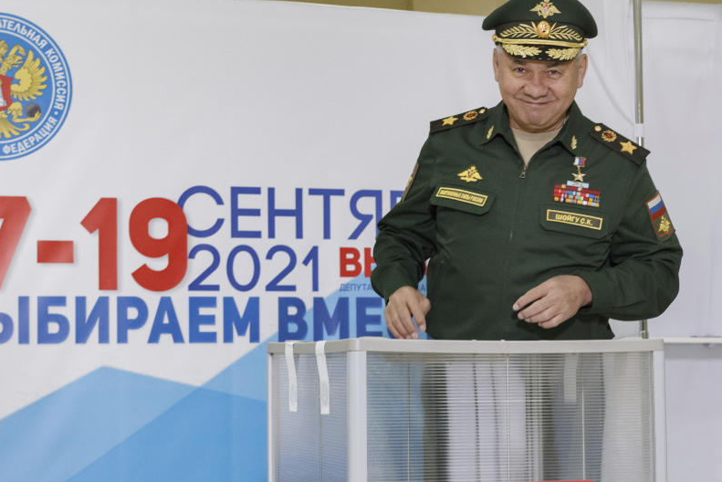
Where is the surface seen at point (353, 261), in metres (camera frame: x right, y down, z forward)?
(-0.02, 0.07, 3.09)

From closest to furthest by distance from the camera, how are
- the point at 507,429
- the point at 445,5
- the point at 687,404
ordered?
the point at 507,429
the point at 687,404
the point at 445,5

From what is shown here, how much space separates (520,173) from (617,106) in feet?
4.19

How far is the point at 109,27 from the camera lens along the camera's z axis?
2941 millimetres

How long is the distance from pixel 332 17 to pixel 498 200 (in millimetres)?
1438

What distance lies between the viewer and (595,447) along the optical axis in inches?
58.0

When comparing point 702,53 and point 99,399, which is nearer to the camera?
point 99,399

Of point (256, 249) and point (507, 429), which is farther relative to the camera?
point (256, 249)

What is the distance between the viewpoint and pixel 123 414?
288cm

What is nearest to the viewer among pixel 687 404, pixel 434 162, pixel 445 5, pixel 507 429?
pixel 507 429

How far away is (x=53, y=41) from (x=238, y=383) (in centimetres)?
117

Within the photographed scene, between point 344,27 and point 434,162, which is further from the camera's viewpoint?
point 344,27

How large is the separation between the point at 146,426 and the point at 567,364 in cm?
176

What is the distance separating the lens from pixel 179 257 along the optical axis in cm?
295

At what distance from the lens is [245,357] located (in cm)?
297

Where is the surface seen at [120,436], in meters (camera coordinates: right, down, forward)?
(-0.71, 0.58, 2.88)

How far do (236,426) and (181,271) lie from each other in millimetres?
504

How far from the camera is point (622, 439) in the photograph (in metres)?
1.50

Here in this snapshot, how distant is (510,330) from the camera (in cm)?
183

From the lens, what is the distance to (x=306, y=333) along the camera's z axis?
9.94 feet

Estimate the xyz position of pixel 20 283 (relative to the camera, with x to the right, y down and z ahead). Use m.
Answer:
(-1.00, 0.12, 2.83)

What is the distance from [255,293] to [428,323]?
1082 mm

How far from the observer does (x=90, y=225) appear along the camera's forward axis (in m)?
2.90
